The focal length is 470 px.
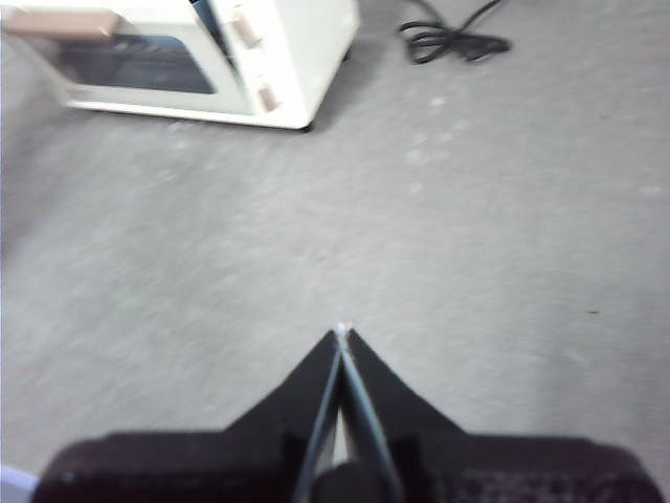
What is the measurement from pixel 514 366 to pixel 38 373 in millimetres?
428

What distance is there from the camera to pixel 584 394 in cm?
36.2

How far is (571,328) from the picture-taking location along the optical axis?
0.392m

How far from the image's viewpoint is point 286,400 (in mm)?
88

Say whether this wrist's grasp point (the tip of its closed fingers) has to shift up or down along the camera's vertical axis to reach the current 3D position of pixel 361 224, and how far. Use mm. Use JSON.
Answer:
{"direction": "up", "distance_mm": 52}

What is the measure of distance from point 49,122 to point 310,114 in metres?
0.392

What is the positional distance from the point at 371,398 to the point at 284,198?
1.463 feet

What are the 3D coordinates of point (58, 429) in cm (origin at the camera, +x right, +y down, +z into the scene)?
(-24.6, 15.4, 40.8)

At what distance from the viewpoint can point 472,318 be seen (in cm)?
41.1

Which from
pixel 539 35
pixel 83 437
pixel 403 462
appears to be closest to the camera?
pixel 403 462

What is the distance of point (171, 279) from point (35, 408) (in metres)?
0.161

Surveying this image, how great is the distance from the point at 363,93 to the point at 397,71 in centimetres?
5.7

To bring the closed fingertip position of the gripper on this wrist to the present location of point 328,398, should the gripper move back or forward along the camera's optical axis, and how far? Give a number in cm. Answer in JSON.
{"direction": "back", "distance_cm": 3.8}

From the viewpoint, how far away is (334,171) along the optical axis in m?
0.534

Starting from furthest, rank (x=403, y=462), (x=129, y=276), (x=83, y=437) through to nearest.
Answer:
(x=129, y=276), (x=83, y=437), (x=403, y=462)

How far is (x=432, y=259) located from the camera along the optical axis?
0.450 m

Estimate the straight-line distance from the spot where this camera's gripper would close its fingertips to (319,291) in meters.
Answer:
0.316

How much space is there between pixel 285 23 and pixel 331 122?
5.78 inches

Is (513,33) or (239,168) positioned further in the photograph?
(513,33)

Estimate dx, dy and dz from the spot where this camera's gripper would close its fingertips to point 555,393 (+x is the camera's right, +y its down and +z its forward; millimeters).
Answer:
(164, 85, 232)

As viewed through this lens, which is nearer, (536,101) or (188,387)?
(188,387)

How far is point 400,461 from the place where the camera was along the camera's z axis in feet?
0.218

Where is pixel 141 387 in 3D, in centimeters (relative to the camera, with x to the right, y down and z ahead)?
(-17.8, 12.1, 42.0)

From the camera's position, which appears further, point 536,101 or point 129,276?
point 536,101

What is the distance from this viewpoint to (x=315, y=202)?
1.678ft

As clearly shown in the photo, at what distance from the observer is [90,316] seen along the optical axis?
47.0cm

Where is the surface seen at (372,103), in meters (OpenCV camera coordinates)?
(0.036, -0.183, 0.590)
